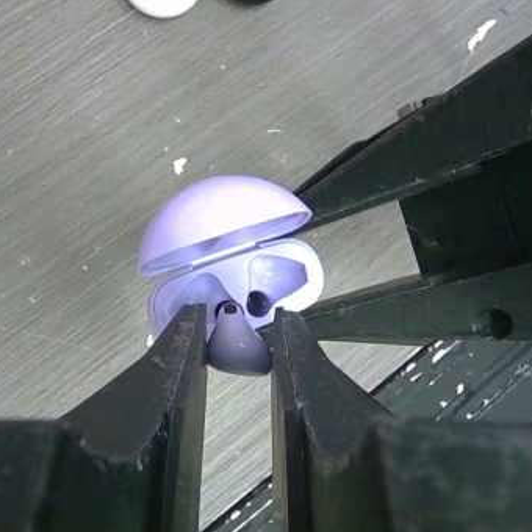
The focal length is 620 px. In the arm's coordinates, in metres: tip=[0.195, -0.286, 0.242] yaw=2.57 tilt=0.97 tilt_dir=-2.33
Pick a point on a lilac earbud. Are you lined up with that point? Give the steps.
Lilac earbud: at (237, 349)
Spot straight below the gripper: (233, 319)
Offset right in the image ≈ 0.000 m
Offset up in the image ≈ -0.008 m
Image right, in the arm's axes = (cos(yaw), sin(yaw)) = (cos(2.57), sin(2.57)) = (-0.841, 0.541)
Image up, in the arm's axes = (-sin(yaw), cos(yaw)) = (-0.541, -0.841)
Move = offset right × image right + offset up × image up = 0.000 × (-0.841, 0.541) + (-0.008) × (-0.541, -0.841) = (0.004, 0.007) m
Goal = tip + move = (0.195, -0.286) + (0.004, 0.007) = (0.199, -0.279) m
Length of the move = √(0.004² + 0.007²) = 0.008 m
Lined up (within 0.02 m)? 0.008 < 0.02, so yes
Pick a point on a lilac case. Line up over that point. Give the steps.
Lilac case: at (213, 235)
Spot straight below the gripper: (233, 319)
Offset right in the image ≈ -0.004 m
Offset up in the image ≈ 0.020 m
Image right, in the arm's axes = (cos(yaw), sin(yaw)) = (cos(2.57), sin(2.57)) = (-0.841, 0.541)
Image up, in the arm's axes = (-sin(yaw), cos(yaw)) = (-0.541, -0.841)
Move = offset right × image right + offset up × image up = -0.004 × (-0.841, 0.541) + 0.020 × (-0.541, -0.841) = (-0.007, -0.019) m
Goal = tip + move = (0.195, -0.286) + (-0.007, -0.019) = (0.188, -0.305) m
Length of the move = √((-0.007)² + (-0.019)²) = 0.02025 m
Lined up to begin with (within 0.02 m)? 0.02025 ≥ 0.02, so no
